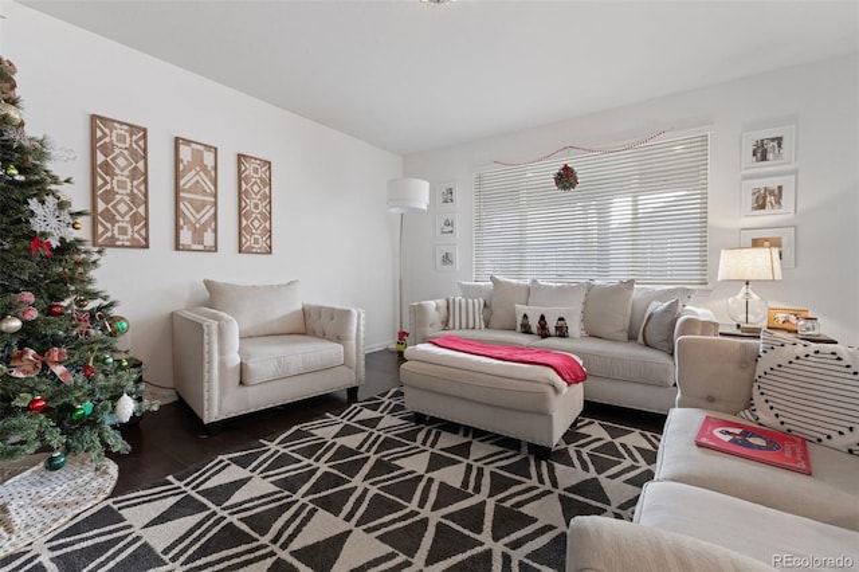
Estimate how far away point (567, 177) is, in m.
3.85
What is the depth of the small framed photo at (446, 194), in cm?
476.6
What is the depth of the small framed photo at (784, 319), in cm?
288.5
